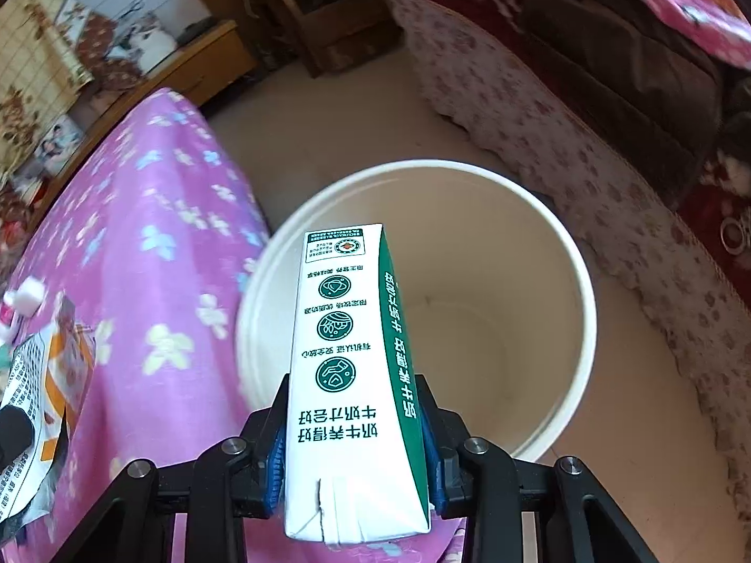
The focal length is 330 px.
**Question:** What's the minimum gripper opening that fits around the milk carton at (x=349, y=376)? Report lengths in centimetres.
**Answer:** 3.7 cm, roughly.

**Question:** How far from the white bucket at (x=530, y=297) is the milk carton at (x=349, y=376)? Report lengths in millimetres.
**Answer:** Roughly 250 mm in a straight line.

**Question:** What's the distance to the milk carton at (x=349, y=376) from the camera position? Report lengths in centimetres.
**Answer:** Approximately 9.1 cm.

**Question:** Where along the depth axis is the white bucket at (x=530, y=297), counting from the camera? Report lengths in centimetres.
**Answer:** Depth: 27.2 cm.

